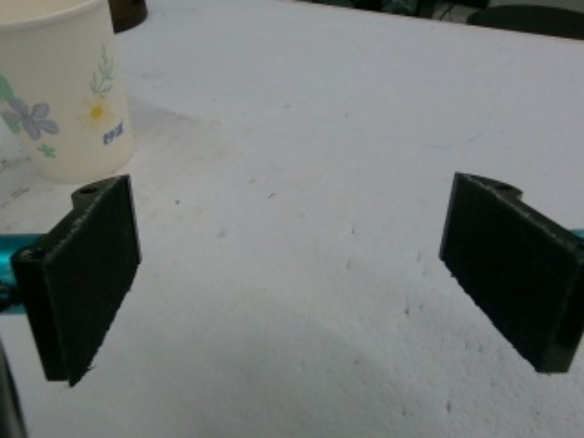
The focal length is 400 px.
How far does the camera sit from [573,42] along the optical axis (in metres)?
0.326

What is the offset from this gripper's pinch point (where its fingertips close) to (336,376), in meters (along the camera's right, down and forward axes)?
(0.015, 0.044, 0.014)

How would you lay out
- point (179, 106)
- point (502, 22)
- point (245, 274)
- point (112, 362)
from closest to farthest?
point (112, 362), point (245, 274), point (179, 106), point (502, 22)

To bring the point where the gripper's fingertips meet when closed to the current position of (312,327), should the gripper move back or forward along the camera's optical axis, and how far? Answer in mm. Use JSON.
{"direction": "forward", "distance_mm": 27}

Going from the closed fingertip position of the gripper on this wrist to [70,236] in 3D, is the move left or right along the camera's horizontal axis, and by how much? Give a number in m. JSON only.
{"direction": "left", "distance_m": 0.041}

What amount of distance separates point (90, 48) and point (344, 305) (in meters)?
0.146

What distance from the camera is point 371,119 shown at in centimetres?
24.1

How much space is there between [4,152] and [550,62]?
367 millimetres

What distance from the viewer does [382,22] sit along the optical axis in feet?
1.193

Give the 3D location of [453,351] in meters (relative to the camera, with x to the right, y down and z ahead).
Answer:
(0.053, 0.043, 0.134)

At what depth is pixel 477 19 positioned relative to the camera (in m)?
0.966

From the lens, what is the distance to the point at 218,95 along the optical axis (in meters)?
0.263

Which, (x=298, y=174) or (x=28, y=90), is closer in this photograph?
(x=28, y=90)

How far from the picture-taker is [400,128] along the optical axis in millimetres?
233

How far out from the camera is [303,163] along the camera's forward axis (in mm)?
208

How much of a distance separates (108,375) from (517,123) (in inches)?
9.64

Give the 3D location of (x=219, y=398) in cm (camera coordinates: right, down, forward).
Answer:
(-2.2, 5.5, 12.0)

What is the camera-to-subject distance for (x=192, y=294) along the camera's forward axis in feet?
0.484

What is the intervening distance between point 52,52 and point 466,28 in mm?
333

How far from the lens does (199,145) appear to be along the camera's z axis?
0.220 meters

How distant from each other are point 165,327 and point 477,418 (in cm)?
10.2

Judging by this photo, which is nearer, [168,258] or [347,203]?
[168,258]

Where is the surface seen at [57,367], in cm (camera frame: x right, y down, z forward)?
(-4.2, 2.7, 6.7)

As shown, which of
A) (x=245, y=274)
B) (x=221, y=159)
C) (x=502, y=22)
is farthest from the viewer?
(x=502, y=22)

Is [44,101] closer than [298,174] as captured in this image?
Yes

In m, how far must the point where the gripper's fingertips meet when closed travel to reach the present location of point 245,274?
0.048

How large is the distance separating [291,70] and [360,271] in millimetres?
187
